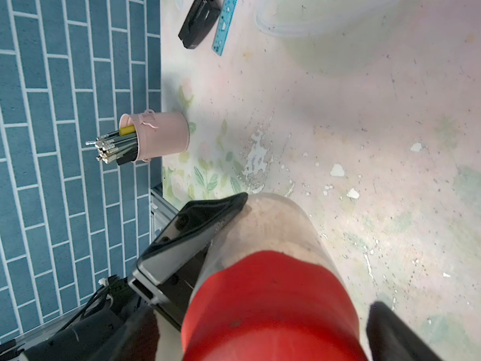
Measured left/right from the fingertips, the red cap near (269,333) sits 0.3 centimetres right.
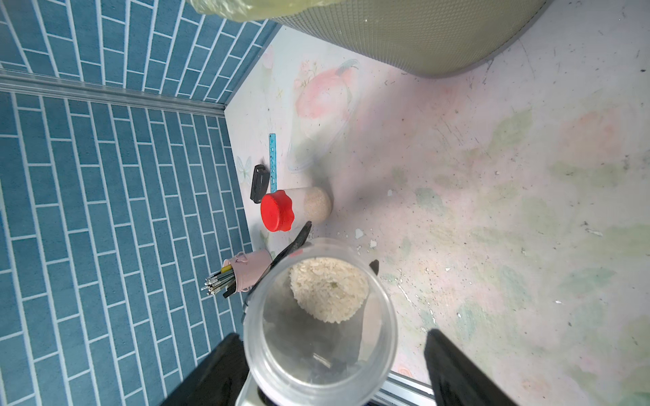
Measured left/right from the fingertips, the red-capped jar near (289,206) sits 7.0 centimetres left.
